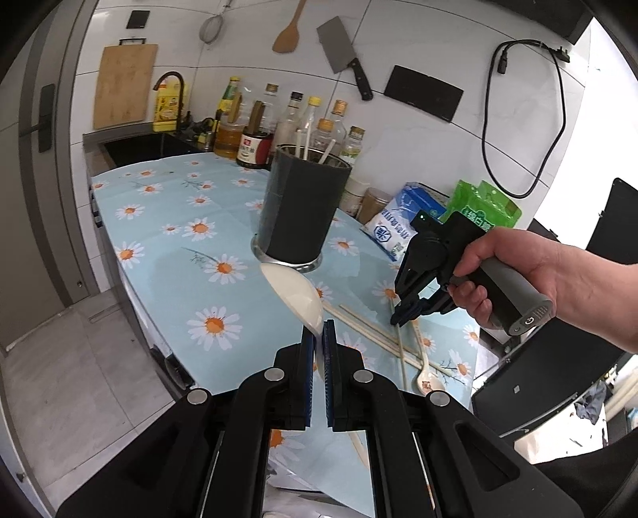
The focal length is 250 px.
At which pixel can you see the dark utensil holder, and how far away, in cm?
(301, 207), 31.0 cm

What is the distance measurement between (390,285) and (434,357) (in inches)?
5.92

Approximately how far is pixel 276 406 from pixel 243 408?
13mm

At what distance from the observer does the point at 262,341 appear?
10.27 inches

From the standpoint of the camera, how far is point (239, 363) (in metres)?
0.229

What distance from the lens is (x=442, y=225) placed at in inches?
7.97

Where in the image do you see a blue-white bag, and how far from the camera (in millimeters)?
(394, 227), 513 millimeters

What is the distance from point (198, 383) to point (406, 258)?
0.791ft

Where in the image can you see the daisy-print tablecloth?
(167, 222)

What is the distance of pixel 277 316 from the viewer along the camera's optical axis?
0.295 meters

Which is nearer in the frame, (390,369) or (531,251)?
(531,251)

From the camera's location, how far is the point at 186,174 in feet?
1.705

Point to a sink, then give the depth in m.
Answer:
(139, 147), 0.743 m

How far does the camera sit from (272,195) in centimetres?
31.6

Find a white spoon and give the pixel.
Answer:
(293, 294)

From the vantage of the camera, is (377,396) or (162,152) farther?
(162,152)

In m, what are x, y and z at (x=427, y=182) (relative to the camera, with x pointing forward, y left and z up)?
(0.507, -0.245, 0.193)

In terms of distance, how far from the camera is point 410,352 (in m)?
0.310

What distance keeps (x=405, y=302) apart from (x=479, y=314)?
0.464ft

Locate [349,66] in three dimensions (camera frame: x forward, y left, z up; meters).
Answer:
(0.463, -0.073, 0.502)

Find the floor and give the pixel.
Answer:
(80, 378)

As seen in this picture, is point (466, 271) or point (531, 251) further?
point (466, 271)

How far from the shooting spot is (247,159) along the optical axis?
641 millimetres
